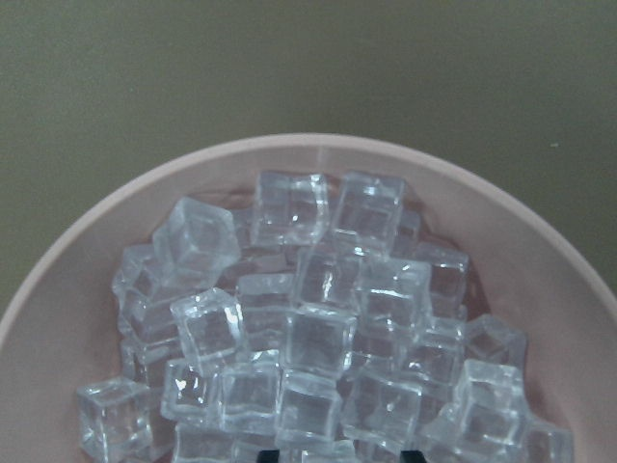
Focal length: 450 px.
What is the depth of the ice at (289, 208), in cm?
15.2
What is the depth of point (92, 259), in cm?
14.6
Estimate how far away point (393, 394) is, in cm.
16.0
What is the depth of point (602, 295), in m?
0.117
